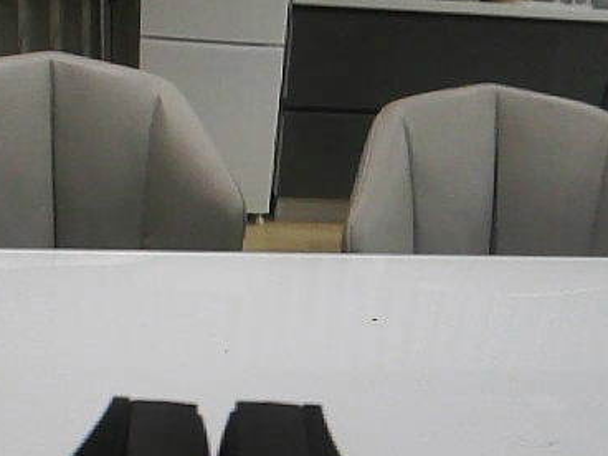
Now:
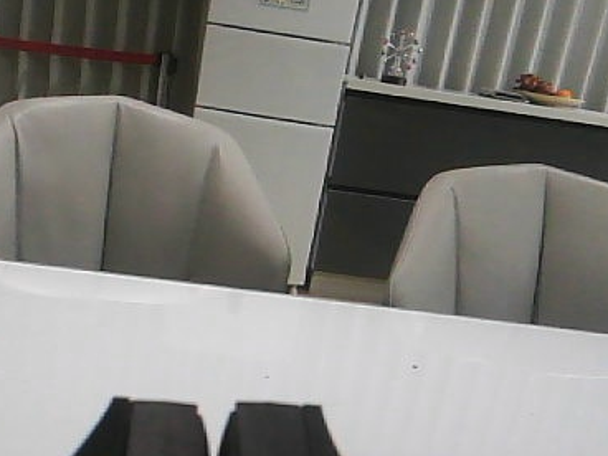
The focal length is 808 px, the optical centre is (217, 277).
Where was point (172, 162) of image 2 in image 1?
[116, 119]
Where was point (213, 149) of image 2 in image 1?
[156, 100]
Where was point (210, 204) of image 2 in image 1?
[158, 159]
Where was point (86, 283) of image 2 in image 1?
[41, 262]
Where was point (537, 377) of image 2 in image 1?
[497, 314]
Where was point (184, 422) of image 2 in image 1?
on the gripper
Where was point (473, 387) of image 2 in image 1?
[433, 333]
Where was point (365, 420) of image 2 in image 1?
[328, 386]
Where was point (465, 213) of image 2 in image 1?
[417, 144]
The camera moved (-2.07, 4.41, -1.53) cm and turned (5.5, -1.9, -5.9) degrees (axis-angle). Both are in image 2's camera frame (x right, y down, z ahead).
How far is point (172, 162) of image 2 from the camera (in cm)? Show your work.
Match in image 1: (116, 119)
Lens distortion: small
With the camera's turn undone = (116, 119) rotated by (-5.5, 1.9, 5.9) degrees = (157, 191)
Disparity in y = 191 - 162 = 29 px
Pixels from centre = 191 - 277 = -86 px
Depth = (focal length × move down - pixels from centre × move ahead) / disparity = (808 × 4.41 - (-86) × (-1.53)) / 29 = (3563.28 - 131.58) / 29 = 3431.7 / 29 = 118.3 cm
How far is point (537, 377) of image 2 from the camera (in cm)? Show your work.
Match in image 1: (497, 314)
Lens distortion: small
With the camera's turn undone = (497, 314) rotated by (-5.5, 1.9, 5.9) degrees = (521, 424)
Disparity in y = 424 - 377 = 47 px
Pixels from centre = 424 - 277 = 147 px
Depth = (focal length × move down - pixels from centre × move ahead) / disparity = (808 × 4.41 - 147 × (-1.53)) / 47 = (3563.28 - (-224.91)) / 47 = 3788.19 / 47 = 80.6 cm
